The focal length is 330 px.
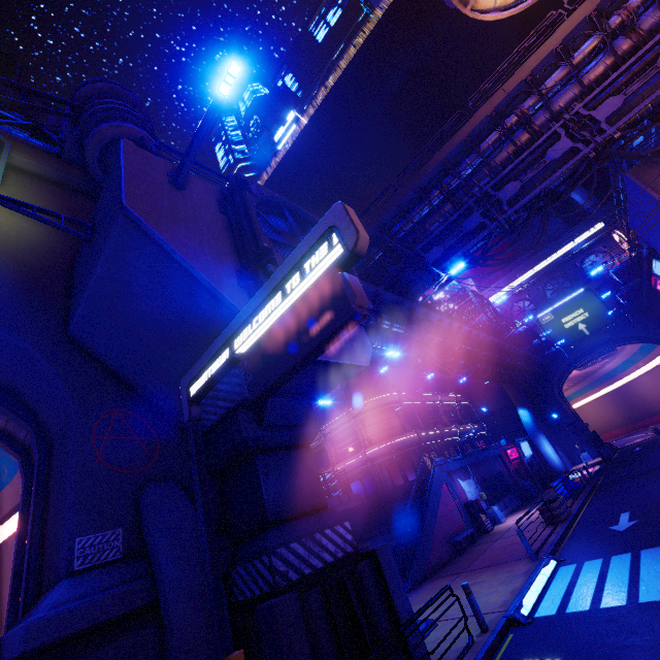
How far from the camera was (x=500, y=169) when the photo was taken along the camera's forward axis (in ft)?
61.7

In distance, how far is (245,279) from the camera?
27.5ft

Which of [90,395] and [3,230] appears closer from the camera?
[90,395]

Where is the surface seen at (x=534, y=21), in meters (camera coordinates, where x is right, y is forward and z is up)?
(35.61, 57.41, 53.73)

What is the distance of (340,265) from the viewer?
14.8ft

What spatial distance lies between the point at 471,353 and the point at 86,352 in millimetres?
24345

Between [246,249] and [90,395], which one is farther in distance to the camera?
[90,395]

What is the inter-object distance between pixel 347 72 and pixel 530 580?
3269 inches

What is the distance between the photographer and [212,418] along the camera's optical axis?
9734 millimetres

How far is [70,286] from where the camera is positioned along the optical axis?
10523 mm

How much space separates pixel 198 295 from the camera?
7.79 metres

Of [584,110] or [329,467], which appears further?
[329,467]

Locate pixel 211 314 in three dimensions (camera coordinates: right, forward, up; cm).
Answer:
(-284, 794, 38)

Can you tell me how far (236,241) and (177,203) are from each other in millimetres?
1696

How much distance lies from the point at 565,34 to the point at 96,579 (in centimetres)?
2617

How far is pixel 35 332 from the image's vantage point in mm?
9148

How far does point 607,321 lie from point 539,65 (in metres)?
37.2

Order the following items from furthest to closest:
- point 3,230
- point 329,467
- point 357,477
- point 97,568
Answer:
point 329,467 → point 357,477 → point 3,230 → point 97,568

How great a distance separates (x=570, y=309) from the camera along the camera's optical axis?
4416 centimetres

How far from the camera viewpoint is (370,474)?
33812mm

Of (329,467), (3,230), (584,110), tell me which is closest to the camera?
(3,230)

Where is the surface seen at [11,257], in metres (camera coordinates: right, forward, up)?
(-9.54, 9.90, 2.18)

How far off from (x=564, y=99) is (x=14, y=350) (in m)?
25.3
